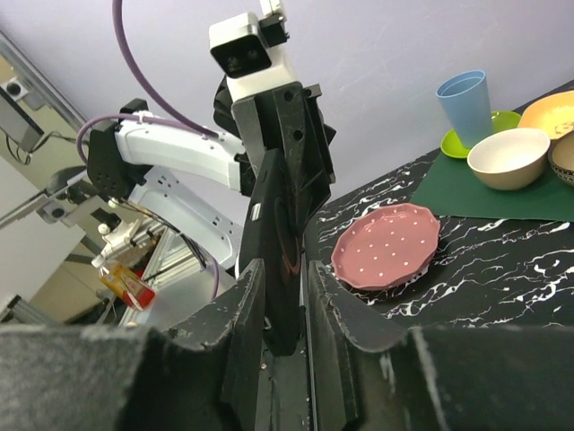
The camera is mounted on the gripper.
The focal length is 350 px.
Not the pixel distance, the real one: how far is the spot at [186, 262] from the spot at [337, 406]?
Estimated: 1.020 m.

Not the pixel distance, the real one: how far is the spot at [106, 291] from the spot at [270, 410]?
Estimated: 2.808 m.

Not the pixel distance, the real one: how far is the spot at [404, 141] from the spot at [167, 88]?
Estimated: 0.544 m.

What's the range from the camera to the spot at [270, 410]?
It's roughly 0.506 m from the lens.

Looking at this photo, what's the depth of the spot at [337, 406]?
0.070 m.

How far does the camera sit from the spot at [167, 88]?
It's 0.746 m away.

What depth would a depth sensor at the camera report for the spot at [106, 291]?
That's 2.867 m.

